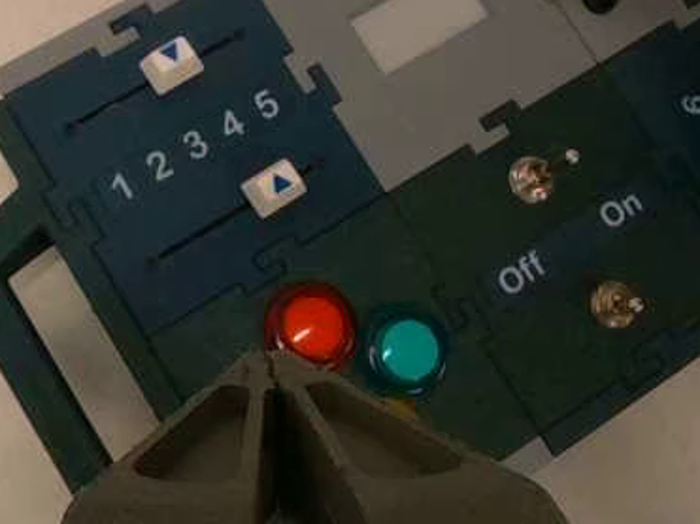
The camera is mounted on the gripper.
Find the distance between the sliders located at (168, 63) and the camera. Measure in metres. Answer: approximately 0.271 metres
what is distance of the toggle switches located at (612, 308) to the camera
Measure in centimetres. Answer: approximately 31.0 centimetres
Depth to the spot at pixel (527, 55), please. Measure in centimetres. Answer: approximately 32.0 centimetres
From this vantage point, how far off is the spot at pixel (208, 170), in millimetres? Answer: approximately 284 millimetres
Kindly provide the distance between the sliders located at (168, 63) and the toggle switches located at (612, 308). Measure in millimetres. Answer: approximately 179 millimetres
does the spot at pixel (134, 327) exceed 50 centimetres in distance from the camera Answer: no
